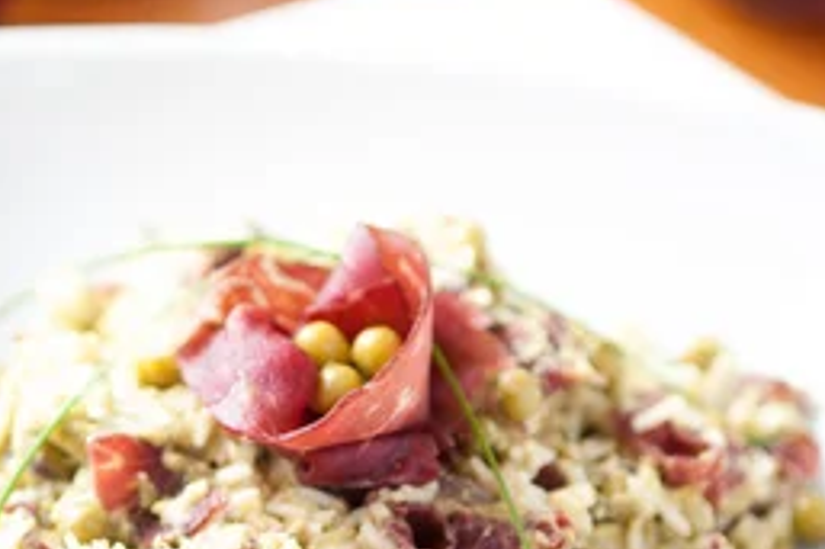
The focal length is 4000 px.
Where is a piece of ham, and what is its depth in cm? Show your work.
Pixel: (287, 377)
Opposite edges: (213, 415), (431, 296)
Size in the image = sqrt((431 - 213)**2 + (415 - 296)**2) = 248 px
Real size ~ 3.6 cm
Depth = focal length * real size / size in the image = 4000 * 3.6 / 248 = 58.1 cm
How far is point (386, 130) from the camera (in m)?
0.675
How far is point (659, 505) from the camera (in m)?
0.588
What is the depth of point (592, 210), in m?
0.668
